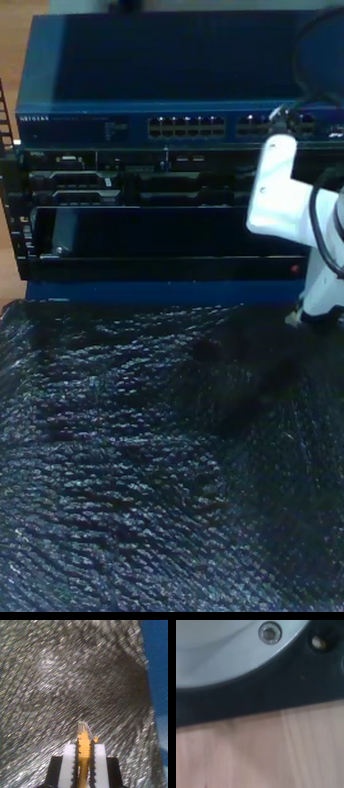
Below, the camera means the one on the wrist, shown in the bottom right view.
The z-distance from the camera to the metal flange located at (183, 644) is 129 millimetres.
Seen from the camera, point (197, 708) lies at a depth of 161 millimetres.
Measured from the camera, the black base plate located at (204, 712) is 166 millimetres away.
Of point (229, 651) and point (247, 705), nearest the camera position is point (229, 651).
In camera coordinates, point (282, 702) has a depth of 176 millimetres.
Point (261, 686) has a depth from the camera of 163 millimetres.
